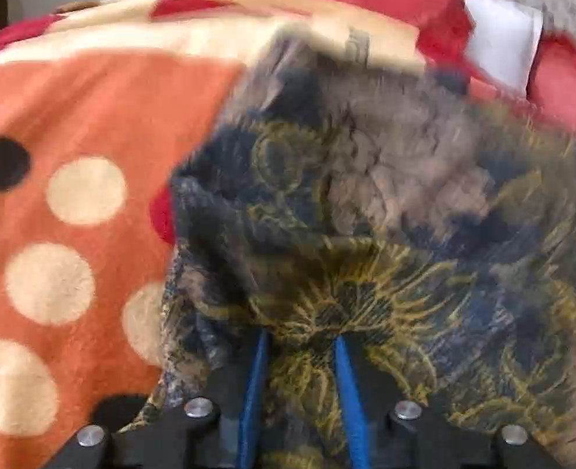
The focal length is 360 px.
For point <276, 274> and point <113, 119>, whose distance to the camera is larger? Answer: point <113, 119>
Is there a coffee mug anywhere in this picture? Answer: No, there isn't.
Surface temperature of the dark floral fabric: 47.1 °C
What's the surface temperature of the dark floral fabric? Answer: 47.1 °C
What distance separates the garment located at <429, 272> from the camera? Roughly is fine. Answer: about 11 centimetres
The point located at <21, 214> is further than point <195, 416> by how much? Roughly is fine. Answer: about 4 centimetres
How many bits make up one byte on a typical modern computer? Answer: Eight bits.
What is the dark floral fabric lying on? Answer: It is lying on a colorful cloth with an orange polka-dot section.
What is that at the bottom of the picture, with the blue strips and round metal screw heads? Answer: It looks like the gripper, with dark fingers and blue strips.
